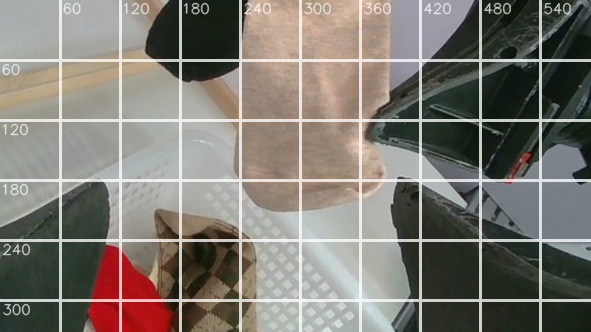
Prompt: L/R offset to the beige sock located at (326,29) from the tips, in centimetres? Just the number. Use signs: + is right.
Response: +3.7

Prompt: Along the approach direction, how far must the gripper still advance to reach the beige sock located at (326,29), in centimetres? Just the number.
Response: 10.4

